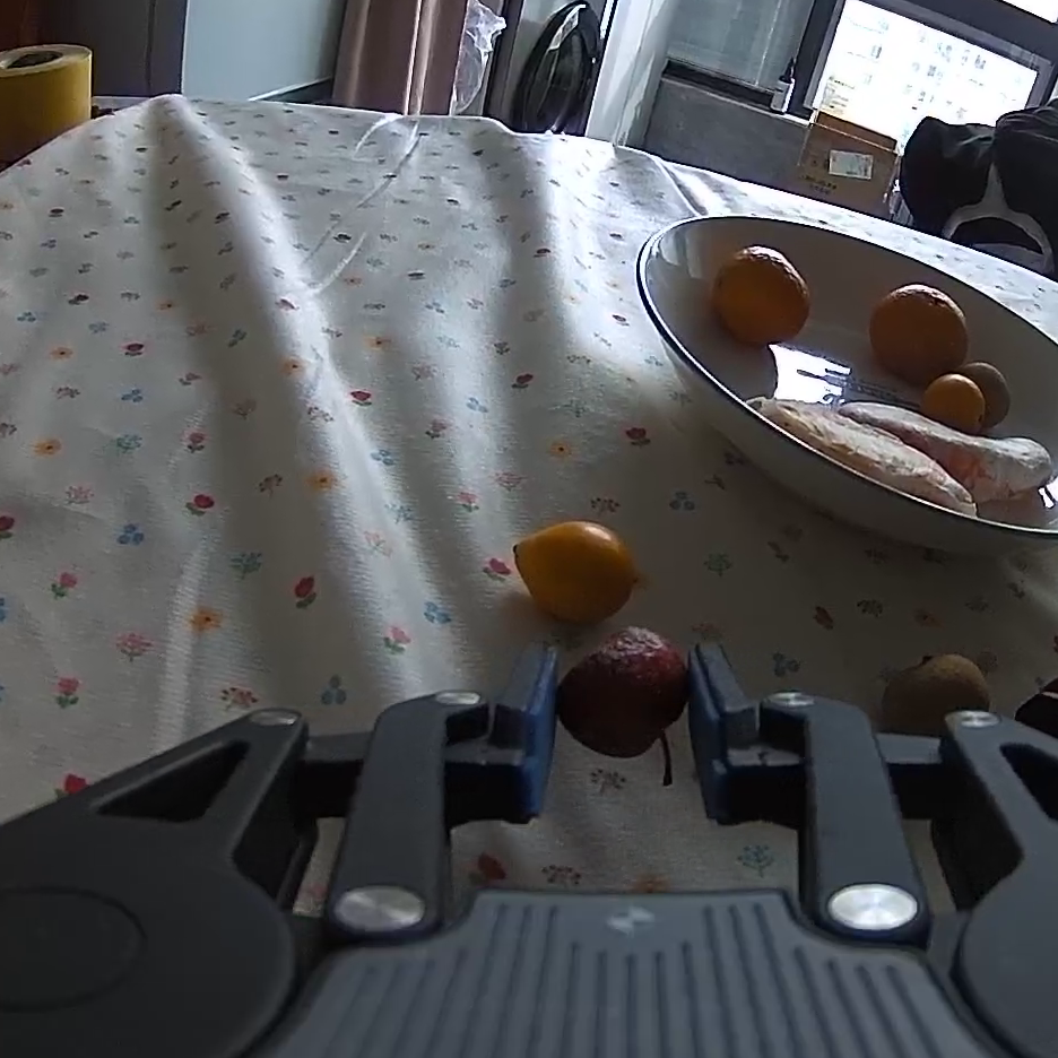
Query: width of the small orange fruit @ <759, 292>? (Unit: cm)
Result: Approx. 3.6 centimetres.
Query: Can you tell how far the tape roll @ <29, 93> is from the camera? (Unit: cm)
Result: Approx. 33.9 centimetres.
Query: From the small orange fruit @ <759, 292>, how far is the tape roll @ <29, 93>? (Unit: cm)
Result: Approx. 39.9 centimetres.
Query: For this image, determine the depth of the brownish fruit @ <916, 322>. (Unit: cm)
Result: Approx. 33.8 centimetres.
Query: The small orange fruit @ <759, 292> is how far from the camera? (Unit: cm)
Result: Approx. 31.8 centimetres.
